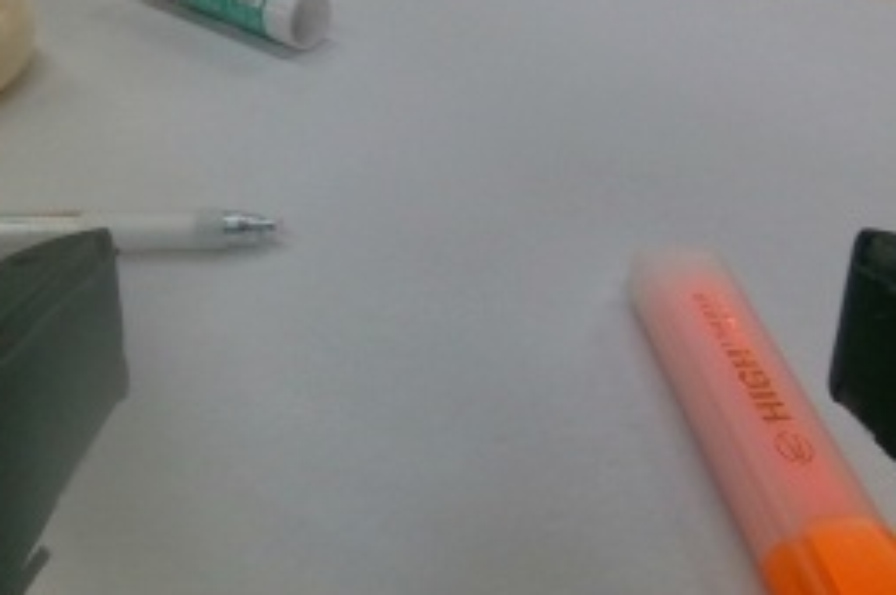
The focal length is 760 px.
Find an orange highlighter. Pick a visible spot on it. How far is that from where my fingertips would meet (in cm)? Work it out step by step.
Where the fingertips would meet: at (468, 249), depth ≈ 11.2 cm
Orange highlighter: at (845, 582), depth ≈ 12.6 cm
Ahead = object depth − fingertip depth = 12.6 − 11.2 = 1.4 cm
Right of the fingertips ≈ 6.4 cm
Down from the fingertips ≈ 5.7 cm
Straight-line distance = √(ahead² + right² + down²) = √(1.4² + 6.4² + 5.7²) = 8.7 cm
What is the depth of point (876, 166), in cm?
25.2
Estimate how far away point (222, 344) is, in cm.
18.3
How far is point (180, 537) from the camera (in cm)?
14.4
